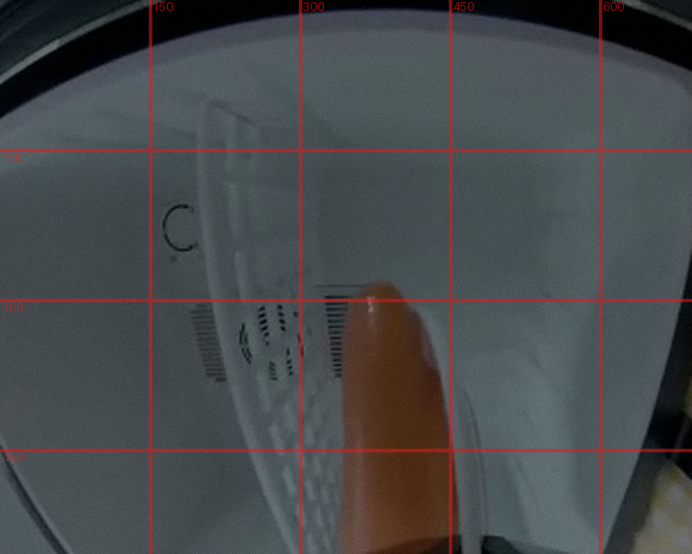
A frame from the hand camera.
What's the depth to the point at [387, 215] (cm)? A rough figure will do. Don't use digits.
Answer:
thirty-two centimetres
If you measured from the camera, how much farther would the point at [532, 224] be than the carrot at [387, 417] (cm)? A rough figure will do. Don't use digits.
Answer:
sixteen centimetres
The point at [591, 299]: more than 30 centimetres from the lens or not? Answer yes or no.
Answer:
no
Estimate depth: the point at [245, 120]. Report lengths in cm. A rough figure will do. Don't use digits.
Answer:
eighteen centimetres
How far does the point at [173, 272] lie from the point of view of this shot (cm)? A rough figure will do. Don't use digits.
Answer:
thirty-seven centimetres
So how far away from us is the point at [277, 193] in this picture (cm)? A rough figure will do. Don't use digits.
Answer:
twenty-four centimetres
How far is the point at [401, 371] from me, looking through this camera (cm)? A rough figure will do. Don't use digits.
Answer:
eleven centimetres
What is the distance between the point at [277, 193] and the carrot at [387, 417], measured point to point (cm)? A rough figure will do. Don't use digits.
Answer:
eighteen centimetres
